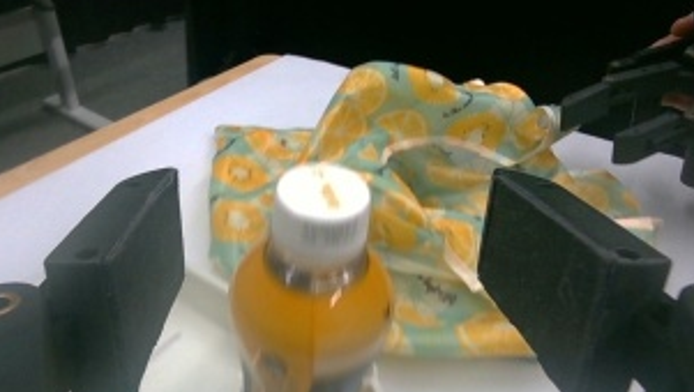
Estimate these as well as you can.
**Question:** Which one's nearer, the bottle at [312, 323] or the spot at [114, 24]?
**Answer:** the bottle at [312, 323]

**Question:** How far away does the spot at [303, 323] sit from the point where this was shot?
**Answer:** 157 mm

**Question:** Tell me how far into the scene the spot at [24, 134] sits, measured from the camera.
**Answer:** 1683 mm

